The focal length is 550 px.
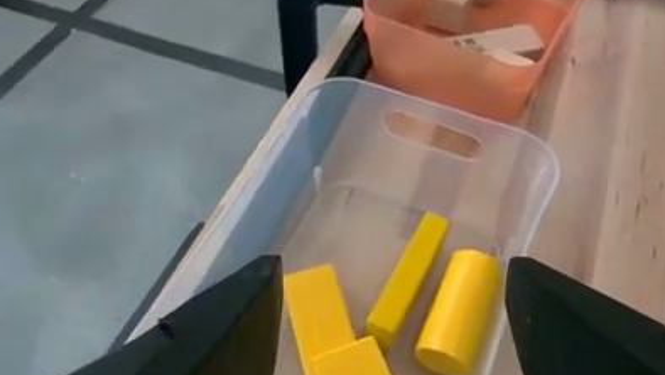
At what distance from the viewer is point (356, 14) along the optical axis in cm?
44.3

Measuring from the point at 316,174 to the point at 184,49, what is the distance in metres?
1.538

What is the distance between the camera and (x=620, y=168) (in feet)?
1.182

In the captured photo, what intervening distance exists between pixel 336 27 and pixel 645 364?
1.441 ft

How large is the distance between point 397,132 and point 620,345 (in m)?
0.258

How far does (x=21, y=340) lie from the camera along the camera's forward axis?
119.6 centimetres

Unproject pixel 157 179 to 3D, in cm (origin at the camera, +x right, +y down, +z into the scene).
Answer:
(-45.6, -2.0, 145.2)

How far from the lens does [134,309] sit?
1233 mm

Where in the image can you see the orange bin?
(453, 41)

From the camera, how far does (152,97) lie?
1.642 metres

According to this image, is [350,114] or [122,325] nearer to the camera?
[350,114]

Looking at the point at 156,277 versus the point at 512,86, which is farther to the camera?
the point at 156,277

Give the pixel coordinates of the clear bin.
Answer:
(529, 193)

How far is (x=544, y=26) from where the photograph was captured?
447 mm

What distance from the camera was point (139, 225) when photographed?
1368 mm

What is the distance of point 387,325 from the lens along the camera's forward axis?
0.273 m

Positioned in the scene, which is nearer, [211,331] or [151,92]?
[211,331]

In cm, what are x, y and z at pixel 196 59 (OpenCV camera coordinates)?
(-42.5, -40.0, 173.6)

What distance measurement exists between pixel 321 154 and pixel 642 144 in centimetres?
22.5
